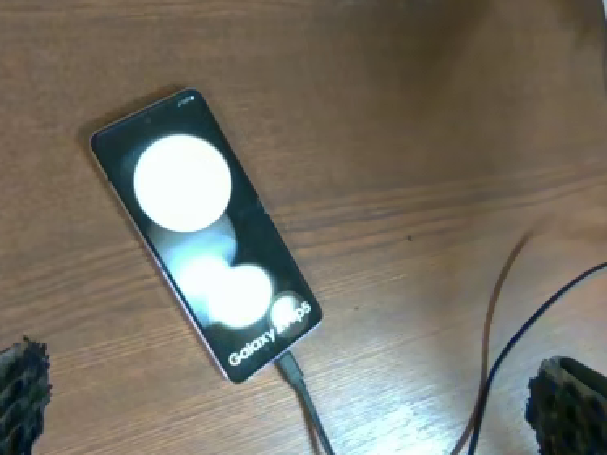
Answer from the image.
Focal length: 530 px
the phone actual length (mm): 164
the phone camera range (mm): 301
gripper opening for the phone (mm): 70
